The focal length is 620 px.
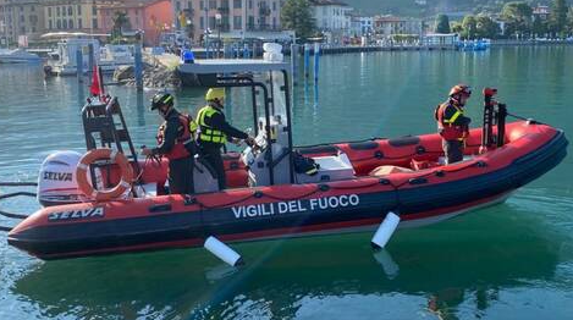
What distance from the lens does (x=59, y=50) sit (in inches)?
1850

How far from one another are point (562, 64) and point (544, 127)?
41613 millimetres

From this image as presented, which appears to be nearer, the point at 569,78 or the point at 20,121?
the point at 20,121

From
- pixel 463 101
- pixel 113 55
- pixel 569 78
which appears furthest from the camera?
pixel 113 55

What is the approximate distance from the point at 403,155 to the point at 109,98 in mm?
4344

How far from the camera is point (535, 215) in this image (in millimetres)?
8964

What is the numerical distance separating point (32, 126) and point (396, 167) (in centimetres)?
1343

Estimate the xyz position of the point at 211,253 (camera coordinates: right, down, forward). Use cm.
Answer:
(-89, 111, 747)

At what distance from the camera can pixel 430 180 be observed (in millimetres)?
7830

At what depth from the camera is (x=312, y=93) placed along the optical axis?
88.7 feet

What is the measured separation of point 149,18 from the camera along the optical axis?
2961 inches

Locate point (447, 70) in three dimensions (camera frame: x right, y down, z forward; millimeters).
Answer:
(11331, -6309, 43290)

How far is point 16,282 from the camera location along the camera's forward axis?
7234 millimetres

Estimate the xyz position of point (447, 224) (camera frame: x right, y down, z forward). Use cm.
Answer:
(227, 90, 877)

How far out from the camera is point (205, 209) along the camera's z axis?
727 cm

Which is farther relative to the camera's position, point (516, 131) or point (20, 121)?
point (20, 121)

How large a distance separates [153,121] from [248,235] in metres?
12.7

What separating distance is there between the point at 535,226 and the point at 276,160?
147 inches

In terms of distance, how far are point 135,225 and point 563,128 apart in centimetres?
1248

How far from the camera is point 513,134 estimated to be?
355 inches

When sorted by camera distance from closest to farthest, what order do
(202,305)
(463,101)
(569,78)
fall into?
(202,305) → (463,101) → (569,78)

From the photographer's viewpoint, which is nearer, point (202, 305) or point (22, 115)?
point (202, 305)

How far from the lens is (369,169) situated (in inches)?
364
